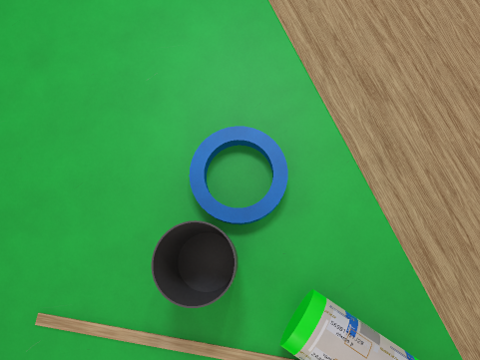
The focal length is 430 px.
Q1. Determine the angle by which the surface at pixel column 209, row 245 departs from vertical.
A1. About 90 degrees.

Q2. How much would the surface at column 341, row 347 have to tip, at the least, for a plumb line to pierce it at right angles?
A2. About 3 degrees.

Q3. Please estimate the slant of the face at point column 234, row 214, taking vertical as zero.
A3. About 90 degrees.

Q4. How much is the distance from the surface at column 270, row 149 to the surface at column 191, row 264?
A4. About 15.4cm.

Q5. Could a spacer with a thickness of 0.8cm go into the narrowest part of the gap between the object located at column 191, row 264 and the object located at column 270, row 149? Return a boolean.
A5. True

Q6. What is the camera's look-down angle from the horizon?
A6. About 80 degrees.

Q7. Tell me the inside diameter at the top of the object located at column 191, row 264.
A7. About 7.1cm.

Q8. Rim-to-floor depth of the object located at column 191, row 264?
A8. About 9.9cm.

